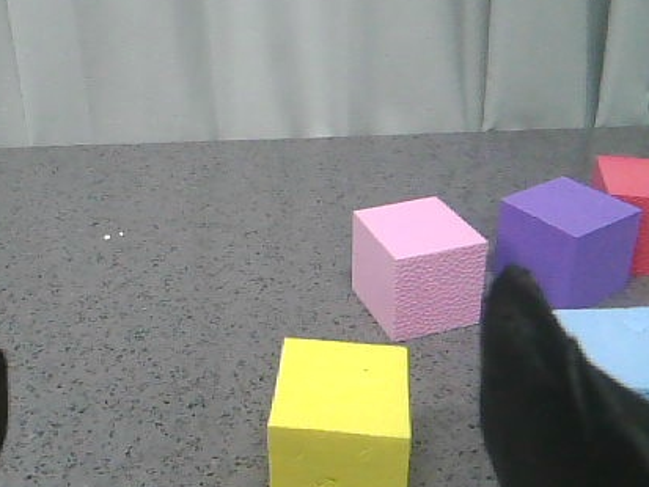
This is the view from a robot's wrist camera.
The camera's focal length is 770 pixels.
1. How far is point (x=451, y=173) from me, looking through this camera? Report lengths in centimetres. Tell me briefly.
Estimated at 68.6 centimetres.
2. Which one is closer to the lens, point (x=351, y=225) or point (x=195, y=307), in this image? Answer in a sentence.
The closer one is point (x=195, y=307).
3. is point (x=415, y=11) closer than 200 centimetres to the camera
(Y/N)
Y.
